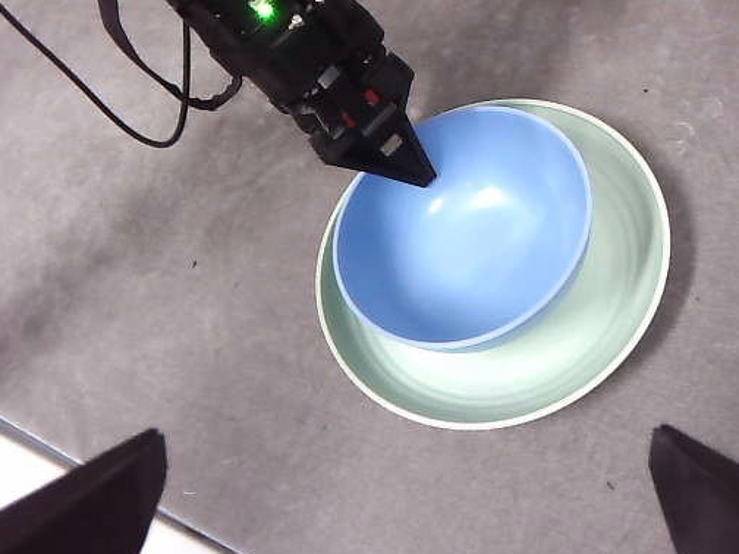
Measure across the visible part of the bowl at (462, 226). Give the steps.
Real size ≈ 13.7 cm
Edges: (362, 319), (570, 145)
Size in the image = sqrt((570 - 362)^2 + (319 - 145)^2) = 271 px
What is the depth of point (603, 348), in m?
0.33
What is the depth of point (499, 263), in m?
0.38
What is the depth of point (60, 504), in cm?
9.3
